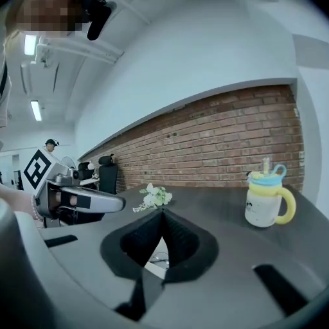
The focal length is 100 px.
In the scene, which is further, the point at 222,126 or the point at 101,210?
the point at 222,126

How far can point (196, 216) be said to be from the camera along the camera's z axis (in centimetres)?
35.4

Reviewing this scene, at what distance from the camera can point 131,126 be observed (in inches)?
42.20

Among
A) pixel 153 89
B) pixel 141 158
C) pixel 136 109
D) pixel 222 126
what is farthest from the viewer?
pixel 141 158

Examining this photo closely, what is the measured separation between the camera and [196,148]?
0.772 metres

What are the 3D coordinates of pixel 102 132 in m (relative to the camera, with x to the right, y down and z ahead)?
(-1.052, -0.550, 1.433)

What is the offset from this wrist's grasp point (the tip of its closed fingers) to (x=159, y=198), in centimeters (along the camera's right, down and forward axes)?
(-1.5, 12.4, 38.2)

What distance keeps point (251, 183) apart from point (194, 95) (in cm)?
65.8

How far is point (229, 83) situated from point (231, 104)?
0.532 feet

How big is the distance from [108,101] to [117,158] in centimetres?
92.4

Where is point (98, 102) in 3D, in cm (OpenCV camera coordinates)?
(-128.2, -119.8, 145.7)

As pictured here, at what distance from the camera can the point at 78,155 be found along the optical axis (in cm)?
291.0

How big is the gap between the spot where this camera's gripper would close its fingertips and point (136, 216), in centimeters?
38.1

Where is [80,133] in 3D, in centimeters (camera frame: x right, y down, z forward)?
(-272.9, -100.1, 245.5)

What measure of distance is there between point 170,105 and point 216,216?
2.627 feet

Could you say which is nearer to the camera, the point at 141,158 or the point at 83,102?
the point at 141,158

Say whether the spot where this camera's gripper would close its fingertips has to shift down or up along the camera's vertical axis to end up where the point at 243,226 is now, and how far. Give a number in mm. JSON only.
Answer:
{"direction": "down", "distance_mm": 151}

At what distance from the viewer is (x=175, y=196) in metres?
0.571

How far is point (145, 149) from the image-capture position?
42.88 inches

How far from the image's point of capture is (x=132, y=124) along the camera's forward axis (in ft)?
3.326

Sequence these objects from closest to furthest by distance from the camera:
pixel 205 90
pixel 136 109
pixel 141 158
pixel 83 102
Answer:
pixel 205 90 → pixel 136 109 → pixel 141 158 → pixel 83 102

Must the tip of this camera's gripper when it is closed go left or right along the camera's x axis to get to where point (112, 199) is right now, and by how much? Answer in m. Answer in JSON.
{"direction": "left", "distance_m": 0.073}

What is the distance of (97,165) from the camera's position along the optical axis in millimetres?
2081

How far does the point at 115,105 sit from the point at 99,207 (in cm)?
143.5

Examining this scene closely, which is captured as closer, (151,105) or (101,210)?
(101,210)

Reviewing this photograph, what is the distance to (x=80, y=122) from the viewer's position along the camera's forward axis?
239.1cm

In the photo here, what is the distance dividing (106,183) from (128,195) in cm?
88.6
